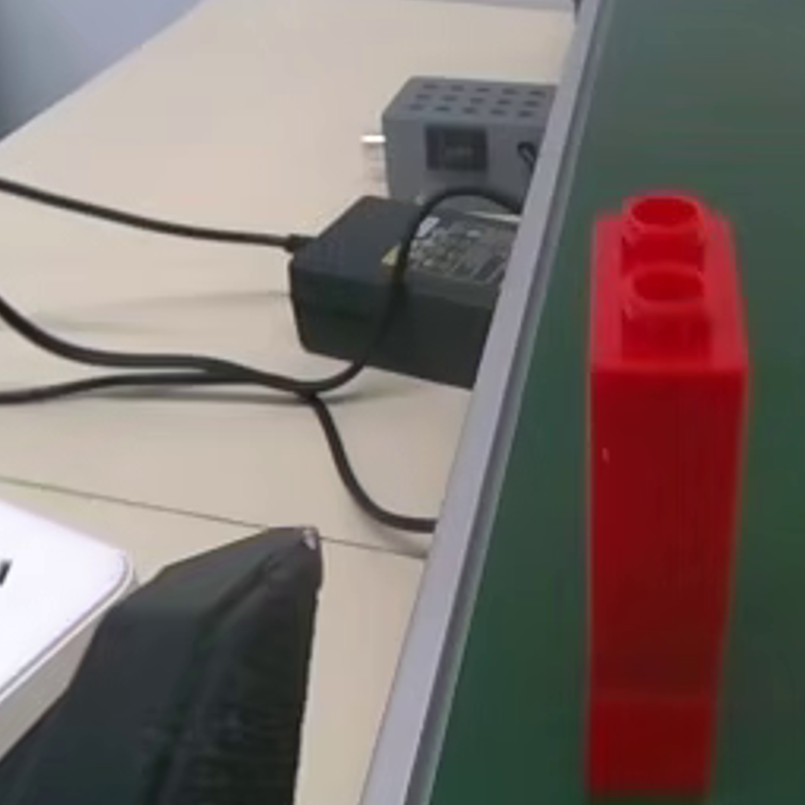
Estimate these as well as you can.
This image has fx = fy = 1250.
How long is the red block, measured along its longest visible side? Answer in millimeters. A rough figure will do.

~75 mm.

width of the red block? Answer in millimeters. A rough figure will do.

~16 mm.

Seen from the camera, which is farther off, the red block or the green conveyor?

The green conveyor.

